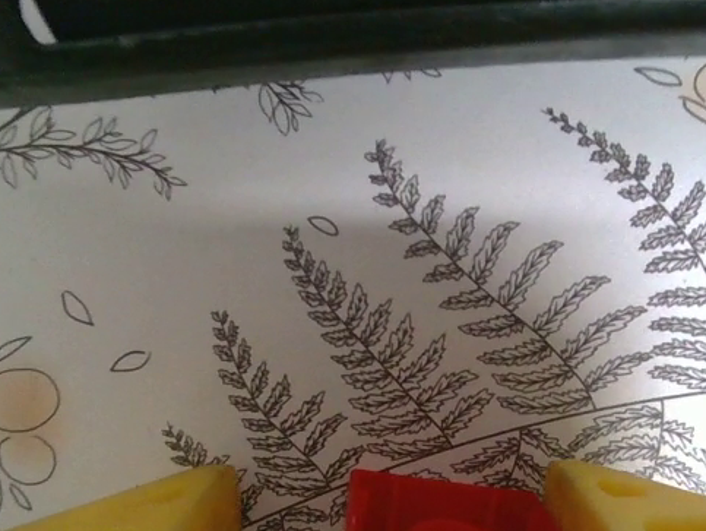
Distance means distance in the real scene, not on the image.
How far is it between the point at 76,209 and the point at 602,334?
8.9 cm

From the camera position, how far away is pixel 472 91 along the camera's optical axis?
0.092 m

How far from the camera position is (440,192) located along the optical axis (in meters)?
0.092

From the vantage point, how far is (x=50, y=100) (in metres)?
0.067

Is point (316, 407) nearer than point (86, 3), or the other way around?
point (86, 3)

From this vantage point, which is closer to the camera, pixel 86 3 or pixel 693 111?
pixel 86 3

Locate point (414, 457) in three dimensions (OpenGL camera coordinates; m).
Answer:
(0.010, -0.032, -0.094)

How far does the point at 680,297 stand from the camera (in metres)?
0.091

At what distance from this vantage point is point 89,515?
74mm

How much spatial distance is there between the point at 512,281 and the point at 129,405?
6.7 centimetres

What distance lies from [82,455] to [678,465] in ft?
0.330

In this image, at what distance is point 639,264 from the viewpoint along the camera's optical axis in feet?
0.300

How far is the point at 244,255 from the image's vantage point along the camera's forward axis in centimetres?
9.4

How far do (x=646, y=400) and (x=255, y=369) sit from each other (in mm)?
66

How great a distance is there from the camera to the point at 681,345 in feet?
0.301

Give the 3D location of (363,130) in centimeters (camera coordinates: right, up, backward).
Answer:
(0.2, 2.2, -9.2)
